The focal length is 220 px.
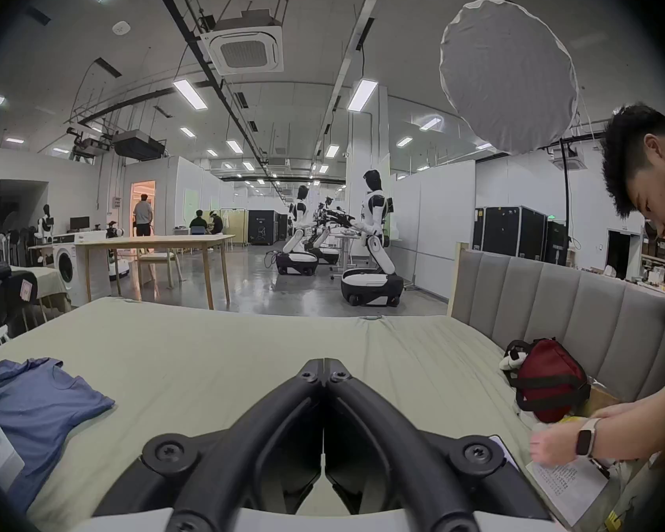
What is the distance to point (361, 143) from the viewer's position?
5537mm

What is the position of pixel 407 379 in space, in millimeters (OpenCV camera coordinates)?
(215, 319, 561)

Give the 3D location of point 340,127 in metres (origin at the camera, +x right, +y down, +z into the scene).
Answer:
(0.310, -4.663, 6.615)

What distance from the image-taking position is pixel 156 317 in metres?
0.774

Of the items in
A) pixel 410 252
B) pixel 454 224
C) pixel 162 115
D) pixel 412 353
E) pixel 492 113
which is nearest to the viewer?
pixel 412 353

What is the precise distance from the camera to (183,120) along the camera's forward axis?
19.691 ft

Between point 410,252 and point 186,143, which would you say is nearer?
point 410,252

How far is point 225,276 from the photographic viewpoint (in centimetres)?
229.3

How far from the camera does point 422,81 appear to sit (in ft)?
14.465

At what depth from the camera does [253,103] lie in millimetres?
5968

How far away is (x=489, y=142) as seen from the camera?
941mm

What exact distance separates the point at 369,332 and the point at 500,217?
12.858ft

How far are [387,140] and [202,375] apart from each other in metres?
6.564

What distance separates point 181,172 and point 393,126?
283.95 inches

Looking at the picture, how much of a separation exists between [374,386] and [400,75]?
6752 millimetres

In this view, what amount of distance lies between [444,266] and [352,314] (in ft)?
4.564

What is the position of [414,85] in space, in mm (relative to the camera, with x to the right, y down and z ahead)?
(2355, -5040, 4663)

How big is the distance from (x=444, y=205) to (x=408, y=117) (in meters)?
5.477

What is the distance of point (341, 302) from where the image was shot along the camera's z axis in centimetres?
260.2

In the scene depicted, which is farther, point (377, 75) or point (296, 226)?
point (377, 75)

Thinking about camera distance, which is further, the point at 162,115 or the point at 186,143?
the point at 186,143

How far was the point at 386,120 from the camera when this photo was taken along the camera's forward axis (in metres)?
5.385

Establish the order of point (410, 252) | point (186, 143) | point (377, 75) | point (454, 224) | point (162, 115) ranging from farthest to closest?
point (186, 143) → point (162, 115) → point (377, 75) → point (410, 252) → point (454, 224)
